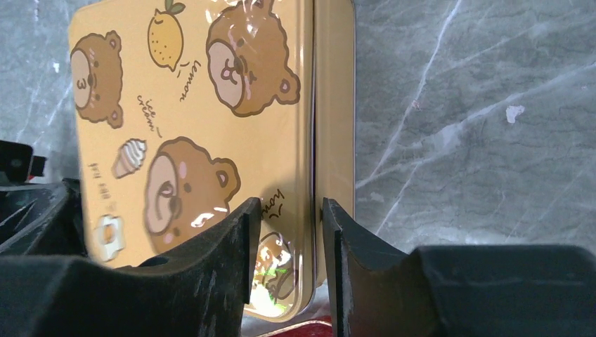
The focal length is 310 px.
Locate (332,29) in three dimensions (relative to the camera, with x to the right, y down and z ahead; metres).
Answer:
(0.015, -0.073, 0.163)

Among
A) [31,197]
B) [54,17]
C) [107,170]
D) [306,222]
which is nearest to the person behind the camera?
[306,222]

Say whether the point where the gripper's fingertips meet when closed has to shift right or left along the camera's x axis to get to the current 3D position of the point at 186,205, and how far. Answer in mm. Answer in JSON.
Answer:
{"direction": "left", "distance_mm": 61}

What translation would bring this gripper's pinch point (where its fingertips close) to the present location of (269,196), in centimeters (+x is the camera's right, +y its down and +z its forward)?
(-1.1, -0.4, 0.0)

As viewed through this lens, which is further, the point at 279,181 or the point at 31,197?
the point at 31,197

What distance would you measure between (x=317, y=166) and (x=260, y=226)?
4.0cm

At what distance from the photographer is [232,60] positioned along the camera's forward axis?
155 mm

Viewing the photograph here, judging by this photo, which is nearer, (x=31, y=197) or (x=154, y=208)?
(x=154, y=208)

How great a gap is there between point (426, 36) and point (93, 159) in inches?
9.08

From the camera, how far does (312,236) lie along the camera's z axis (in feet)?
0.487

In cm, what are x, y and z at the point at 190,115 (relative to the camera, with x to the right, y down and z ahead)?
(-6.3, -2.9, 16.8)

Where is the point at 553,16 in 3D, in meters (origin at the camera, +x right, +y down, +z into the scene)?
(0.123, -0.074, 0.149)

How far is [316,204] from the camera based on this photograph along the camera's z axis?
14.8 cm

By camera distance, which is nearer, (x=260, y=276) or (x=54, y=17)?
(x=260, y=276)

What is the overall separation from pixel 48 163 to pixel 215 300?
41.0cm

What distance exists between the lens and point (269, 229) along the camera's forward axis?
14.9 centimetres

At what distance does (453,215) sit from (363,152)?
0.210 ft

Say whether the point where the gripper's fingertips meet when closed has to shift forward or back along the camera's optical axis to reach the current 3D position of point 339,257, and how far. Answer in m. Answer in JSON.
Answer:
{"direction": "back", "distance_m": 0.060}

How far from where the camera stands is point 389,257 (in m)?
0.077

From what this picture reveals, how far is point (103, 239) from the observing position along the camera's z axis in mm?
210

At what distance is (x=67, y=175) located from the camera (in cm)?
35.0

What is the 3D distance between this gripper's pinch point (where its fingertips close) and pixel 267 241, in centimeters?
2.1

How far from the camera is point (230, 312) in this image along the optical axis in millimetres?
95

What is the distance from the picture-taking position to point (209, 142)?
16.4 cm

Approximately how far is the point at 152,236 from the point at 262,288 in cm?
8.4

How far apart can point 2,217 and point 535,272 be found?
13.46 inches

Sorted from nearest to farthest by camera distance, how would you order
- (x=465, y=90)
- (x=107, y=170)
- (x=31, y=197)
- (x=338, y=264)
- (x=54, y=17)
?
1. (x=338, y=264)
2. (x=465, y=90)
3. (x=107, y=170)
4. (x=31, y=197)
5. (x=54, y=17)
